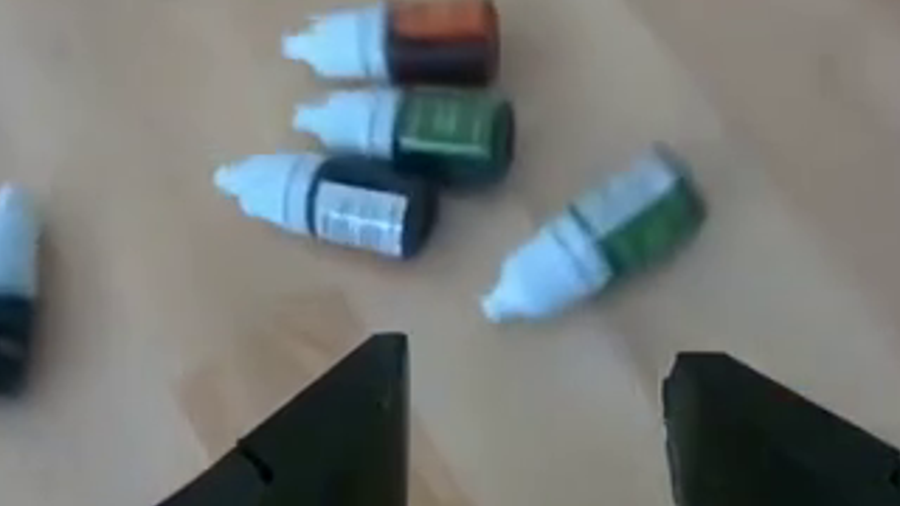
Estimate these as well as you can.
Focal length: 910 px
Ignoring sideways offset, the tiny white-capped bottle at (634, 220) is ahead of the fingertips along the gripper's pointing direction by 72 mm.
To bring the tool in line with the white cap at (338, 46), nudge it left.
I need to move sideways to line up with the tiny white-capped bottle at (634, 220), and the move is 23 mm right.
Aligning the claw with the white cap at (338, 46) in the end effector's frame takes 38 mm left and 22 mm up.
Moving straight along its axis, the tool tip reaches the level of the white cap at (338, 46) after 108 mm.
